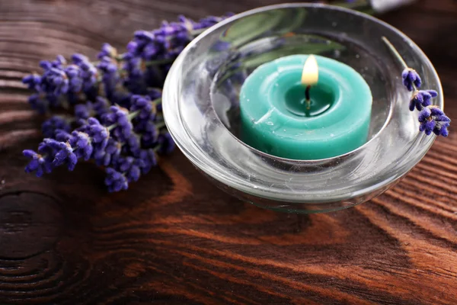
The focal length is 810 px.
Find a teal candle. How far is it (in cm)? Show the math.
Position in the image: (302, 122)
Edges: (240, 108), (369, 111)
Size in the image = √((369 - 240)² + (111 - 108)²) = 129 px
True size ≈ 4.0 cm
Distance = focal length × true size / size in the image = 810 × 4.0 / 129 = 25.1 cm
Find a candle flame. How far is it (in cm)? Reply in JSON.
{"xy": [310, 72], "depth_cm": 25.2}
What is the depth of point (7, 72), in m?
0.307
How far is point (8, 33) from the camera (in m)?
0.324
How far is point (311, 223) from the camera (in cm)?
25.7
